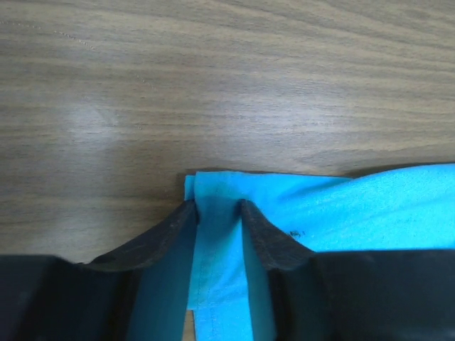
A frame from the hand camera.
Distance from the claw tips to the cloth located at (400, 209) is estimated at 13 centimeters.
